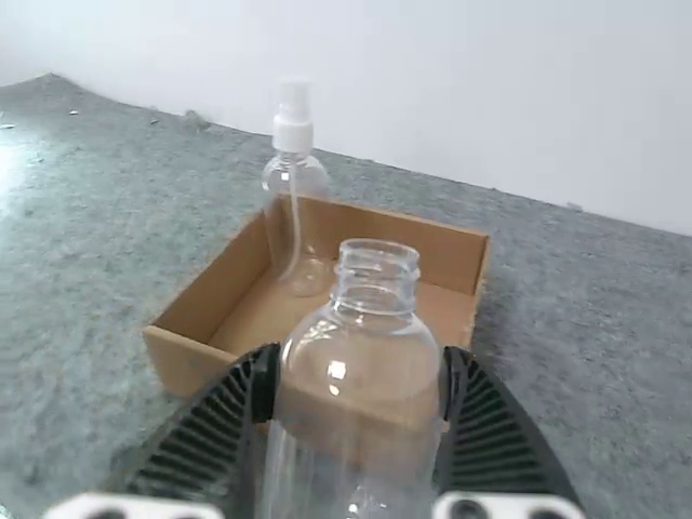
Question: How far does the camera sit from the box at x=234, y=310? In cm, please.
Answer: The box at x=234, y=310 sits about 33.0 cm away.

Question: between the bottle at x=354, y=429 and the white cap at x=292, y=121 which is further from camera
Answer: The white cap is farther.

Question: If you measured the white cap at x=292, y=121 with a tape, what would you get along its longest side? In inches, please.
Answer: 1.5 in, roughly.

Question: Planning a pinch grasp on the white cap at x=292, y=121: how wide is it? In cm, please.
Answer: I'd say 1.9 cm.

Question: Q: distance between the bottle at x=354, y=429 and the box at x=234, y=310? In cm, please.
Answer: Around 23.2 cm.

